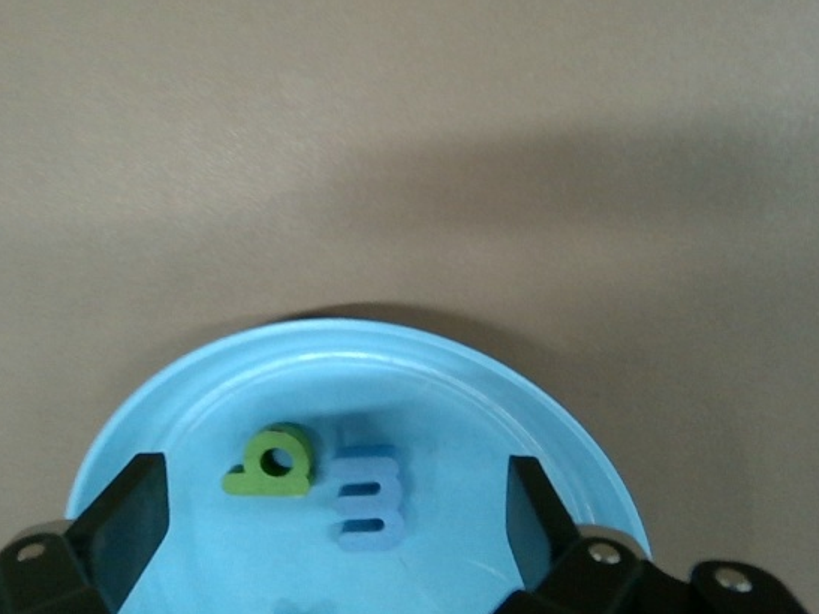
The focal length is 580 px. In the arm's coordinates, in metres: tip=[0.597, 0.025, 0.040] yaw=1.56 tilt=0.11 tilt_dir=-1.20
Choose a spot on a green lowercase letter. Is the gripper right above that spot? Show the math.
Green lowercase letter: pixel (273, 461)
Going straight down, the gripper lands at: (356, 429)
Error right in the picture ~ -0.030 m
Error up in the picture ~ -0.012 m
Picture right, in the arm's axes = (cos(yaw), sin(yaw)) = (cos(1.56), sin(1.56)) = (0.011, 1.000)
Picture up, in the arm's axes = (-sin(yaw), cos(yaw)) = (-1.000, 0.011)
Move = error right * picture right + error up * picture up = -0.030 * (0.011, 1.000) + (-0.012) * (-1.000, 0.011) = (0.012, -0.030) m
Target = tip + move = (0.597, 0.025) + (0.012, -0.030) = (0.609, -0.005) m
Distance to move = sqrt(0.012**2 + (-0.030)**2) = 0.032 m
Lined up (within 0.02 m)? 0.032 >= 0.02, so no
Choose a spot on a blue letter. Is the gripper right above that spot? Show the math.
Blue letter: pixel (372, 496)
Going straight down, the gripper lands at: (356, 429)
Error right in the picture ~ 0.005 m
Error up in the picture ~ -0.022 m
Picture right, in the arm's axes = (cos(yaw), sin(yaw)) = (cos(1.56), sin(1.56)) = (0.011, 1.000)
Picture up, in the arm's axes = (-sin(yaw), cos(yaw)) = (-1.000, 0.011)
Move = error right * picture right + error up * picture up = 0.005 * (0.011, 1.000) + (-0.022) * (-1.000, 0.011) = (0.022, 0.005) m
Target = tip + move = (0.597, 0.025) + (0.022, 0.005) = (0.619, 0.030) m
Distance to move = sqrt(0.022**2 + 0.005**2) = 0.023 m
Lined up (within 0.02 m)? 0.023 >= 0.02, so no
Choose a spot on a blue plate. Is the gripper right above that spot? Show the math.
Blue plate: pixel (160, 405)
Going straight down, the gripper lands at: (356, 429)
Error right in the picture ~ -0.066 m
Error up in the picture ~ 0.012 m
Picture right, in the arm's axes = (cos(yaw), sin(yaw)) = (cos(1.56), sin(1.56)) = (0.011, 1.000)
Picture up, in the arm's axes = (-sin(yaw), cos(yaw)) = (-1.000, 0.011)
Move = error right * picture right + error up * picture up = -0.066 * (0.011, 1.000) + 0.012 * (-1.000, 0.011) = (-0.013, -0.066) m
Target = tip + move = (0.597, 0.025) + (-0.013, -0.066) = (0.584, -0.041) m
Distance to move = sqrt((-0.013)**2 + (-0.066)**2) = 0.067 m
Lined up (within 0.02 m)? 0.067 >= 0.02, so no
